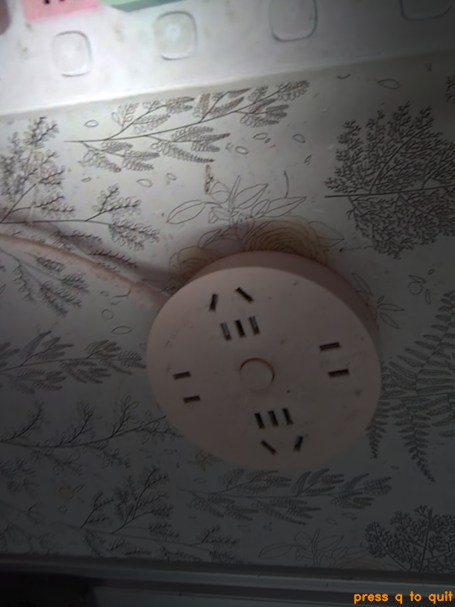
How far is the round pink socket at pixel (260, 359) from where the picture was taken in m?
0.211 meters

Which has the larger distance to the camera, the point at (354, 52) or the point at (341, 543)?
the point at (341, 543)

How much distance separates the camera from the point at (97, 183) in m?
0.232 meters

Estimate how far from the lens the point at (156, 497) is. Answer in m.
0.290 meters

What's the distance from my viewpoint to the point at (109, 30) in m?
0.178 meters

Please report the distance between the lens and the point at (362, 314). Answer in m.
0.203 meters

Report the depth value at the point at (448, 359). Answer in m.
0.221 meters

